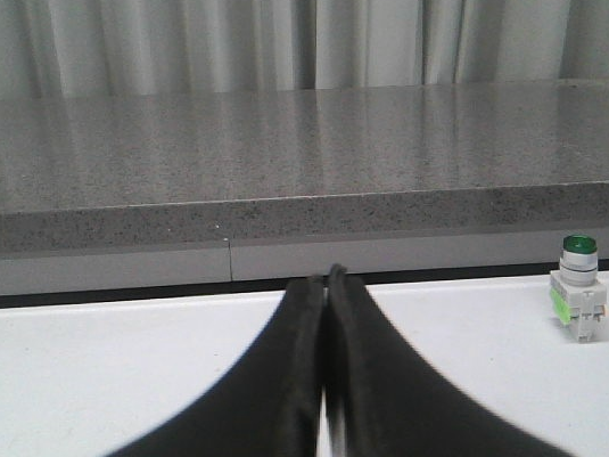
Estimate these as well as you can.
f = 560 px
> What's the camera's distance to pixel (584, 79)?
roughly 1093 mm
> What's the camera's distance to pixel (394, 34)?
roughly 1072 mm
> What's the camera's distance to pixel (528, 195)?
roughly 514 mm
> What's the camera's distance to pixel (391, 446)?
roughly 63 mm
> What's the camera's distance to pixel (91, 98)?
roughly 1100 mm
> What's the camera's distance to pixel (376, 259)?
roughly 545 mm
